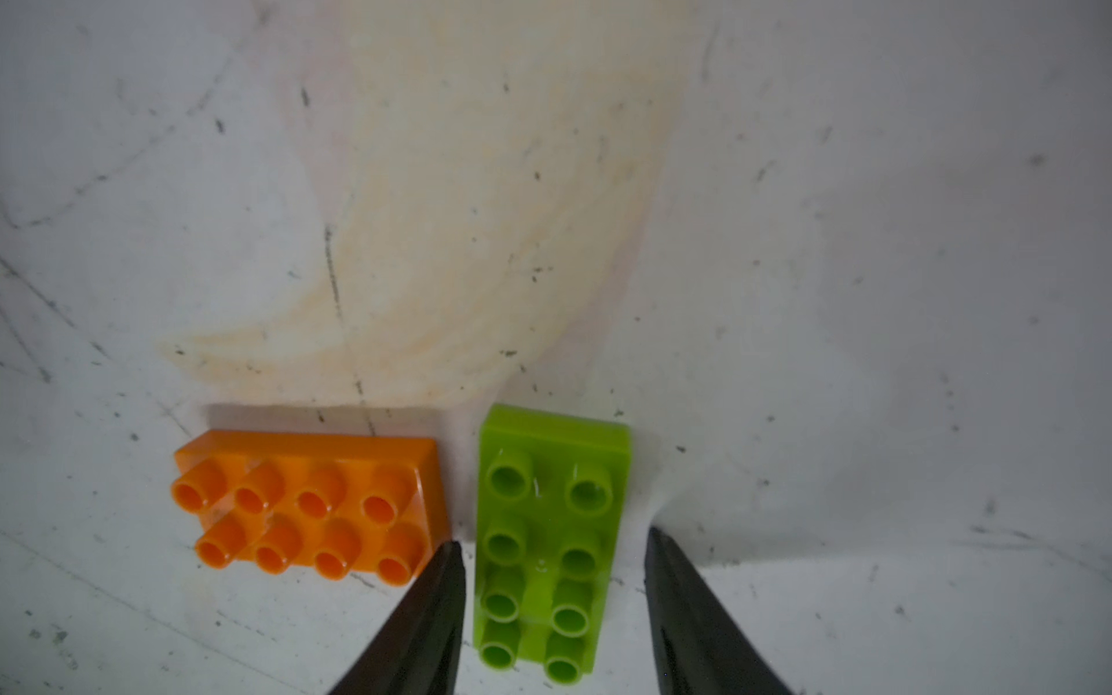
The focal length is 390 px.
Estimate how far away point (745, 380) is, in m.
0.079
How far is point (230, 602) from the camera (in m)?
0.125
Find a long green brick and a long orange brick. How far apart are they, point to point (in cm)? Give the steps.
Long green brick: pixel (552, 476), depth ≈ 8.0 cm
Long orange brick: pixel (313, 505), depth ≈ 8.9 cm
Gap across the image ≈ 5.5 cm
Depth gap = 8.9 − 8.0 = 0.9 cm
Distance = √(gap across the image² + depth gap²) = √(5.5² + 0.9²) = 5.6 cm
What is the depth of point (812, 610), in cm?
9.5
